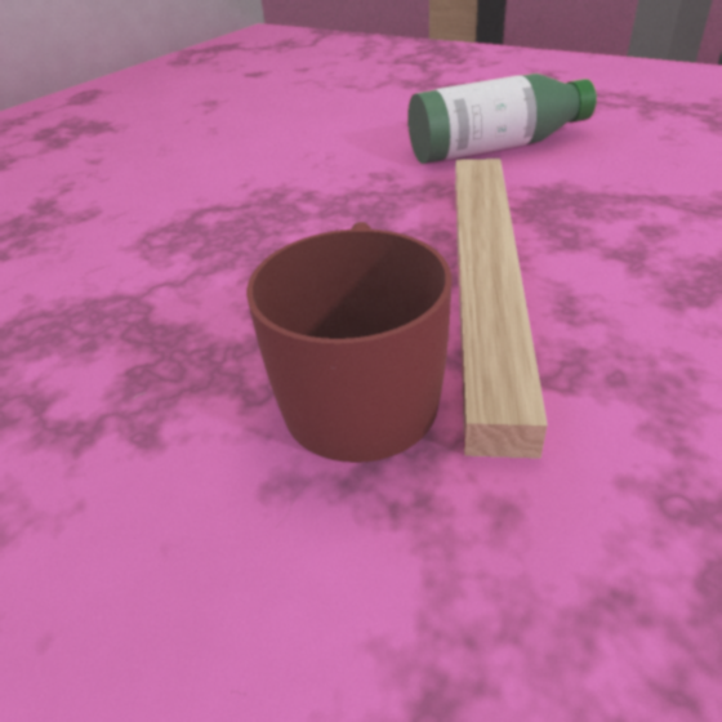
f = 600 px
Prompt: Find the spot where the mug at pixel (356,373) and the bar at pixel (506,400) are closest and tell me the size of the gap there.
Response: Approx. 0.3 inches

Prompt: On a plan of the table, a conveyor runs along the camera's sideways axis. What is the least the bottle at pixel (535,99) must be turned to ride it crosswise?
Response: Approx. 77°

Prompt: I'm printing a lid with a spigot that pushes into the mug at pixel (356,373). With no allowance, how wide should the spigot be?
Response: Approx. 2.8 inches

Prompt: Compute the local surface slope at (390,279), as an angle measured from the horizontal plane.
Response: Approx. 88°

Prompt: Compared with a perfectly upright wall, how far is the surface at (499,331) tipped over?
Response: Approx. 90°

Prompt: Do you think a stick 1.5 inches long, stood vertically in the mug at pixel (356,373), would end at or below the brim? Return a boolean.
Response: True

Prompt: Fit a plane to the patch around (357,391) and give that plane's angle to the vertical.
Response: Approx. 2°

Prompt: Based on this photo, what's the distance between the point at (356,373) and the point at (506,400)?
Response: Approx. 2.6 inches

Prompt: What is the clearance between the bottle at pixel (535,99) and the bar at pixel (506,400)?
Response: Approx. 1.0 inches

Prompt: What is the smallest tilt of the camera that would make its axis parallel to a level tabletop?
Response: Approx. 41°

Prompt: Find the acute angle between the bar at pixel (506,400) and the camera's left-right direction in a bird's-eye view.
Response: Approx. 84°

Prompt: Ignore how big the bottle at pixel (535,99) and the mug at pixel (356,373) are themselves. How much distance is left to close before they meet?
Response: Approx. 6.6 inches

